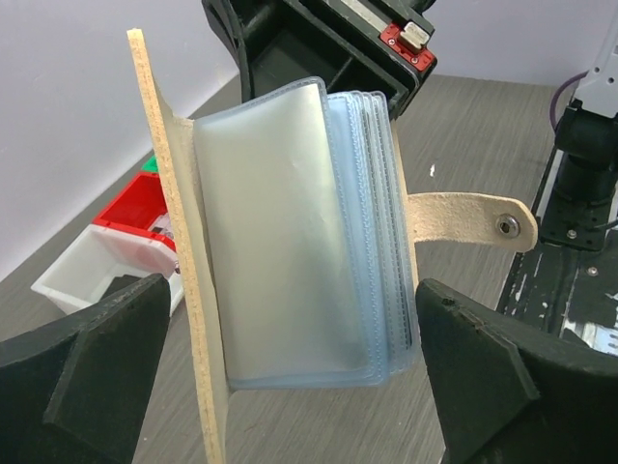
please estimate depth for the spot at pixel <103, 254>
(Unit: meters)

around 0.615m

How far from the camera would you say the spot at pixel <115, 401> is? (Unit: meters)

around 0.103m

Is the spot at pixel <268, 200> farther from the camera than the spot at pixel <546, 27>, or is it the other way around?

the spot at pixel <546, 27>

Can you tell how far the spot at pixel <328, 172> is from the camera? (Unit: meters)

around 0.129m

